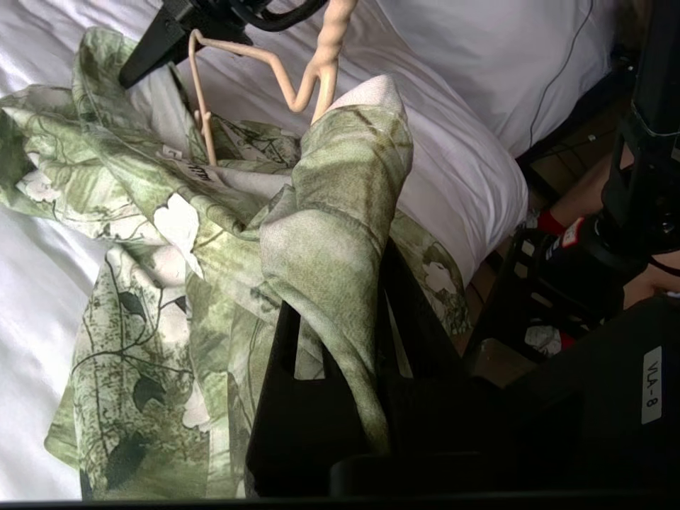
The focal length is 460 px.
What's the depth to the surface at (641, 127), in inches? No need to be exact.
Around 16 inches.

whats closer to the camera the surface at (21, 400) or the surface at (656, 252)
Pretty sure it's the surface at (21, 400).

Figure out whether the surface at (505, 151) or the surface at (11, 157) is nearer the camera.
The surface at (11, 157) is closest.

Depth-wise, the surface at (643, 134) or the surface at (462, 305): which comes first?
That's the surface at (643, 134).

The surface at (641, 127) from the surface at (462, 305), distance, in inches? No need to be exact.
approx 9 inches

Next, the distance between the surface at (656, 252) and the surface at (505, 151). Measure in inches. No need to be exact.
Straight line: 11 inches.

Please estimate how far the surface at (21, 400) lies from the surface at (643, 134). Measure in inches. No need to be exact.
Roughly 20 inches in a straight line.

